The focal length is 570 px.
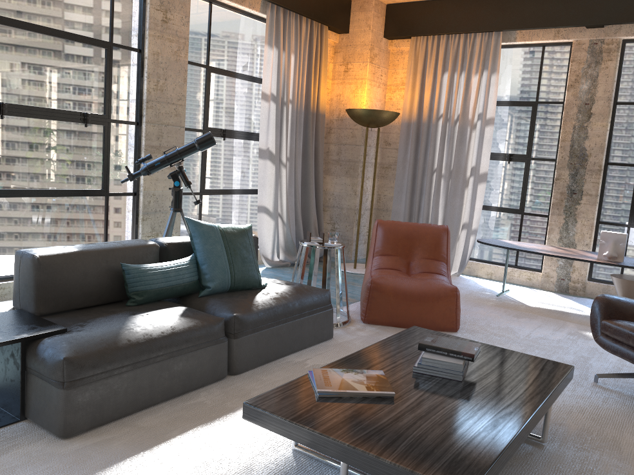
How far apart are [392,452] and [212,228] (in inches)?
81.5

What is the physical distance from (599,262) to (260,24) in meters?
4.15

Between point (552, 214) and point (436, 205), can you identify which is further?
point (436, 205)

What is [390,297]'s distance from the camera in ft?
14.5

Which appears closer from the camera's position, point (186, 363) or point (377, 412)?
point (377, 412)

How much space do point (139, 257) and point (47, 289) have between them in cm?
57

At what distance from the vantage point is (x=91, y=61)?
4.61 metres

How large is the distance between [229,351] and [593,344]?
2850mm

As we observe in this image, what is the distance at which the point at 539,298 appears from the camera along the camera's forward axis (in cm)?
587

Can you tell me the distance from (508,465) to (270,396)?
43.3 inches

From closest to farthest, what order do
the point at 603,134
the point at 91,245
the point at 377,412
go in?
the point at 377,412 → the point at 91,245 → the point at 603,134

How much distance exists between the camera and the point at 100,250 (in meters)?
3.13

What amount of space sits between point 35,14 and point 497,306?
4537mm

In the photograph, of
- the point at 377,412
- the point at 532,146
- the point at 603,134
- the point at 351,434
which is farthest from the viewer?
the point at 532,146

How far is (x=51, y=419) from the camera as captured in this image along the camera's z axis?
2.43m

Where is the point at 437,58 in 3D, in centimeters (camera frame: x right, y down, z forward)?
(145, -215, 683)

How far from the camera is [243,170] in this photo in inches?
246

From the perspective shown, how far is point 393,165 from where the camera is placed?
24.2 feet

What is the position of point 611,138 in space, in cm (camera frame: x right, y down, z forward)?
(307, -103, 595)

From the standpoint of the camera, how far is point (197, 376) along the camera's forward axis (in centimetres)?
300

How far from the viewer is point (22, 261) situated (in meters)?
2.86

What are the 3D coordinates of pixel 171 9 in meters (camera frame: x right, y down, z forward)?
(-1.30, -2.03, 5.08)

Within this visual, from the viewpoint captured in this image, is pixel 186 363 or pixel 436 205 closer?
pixel 186 363
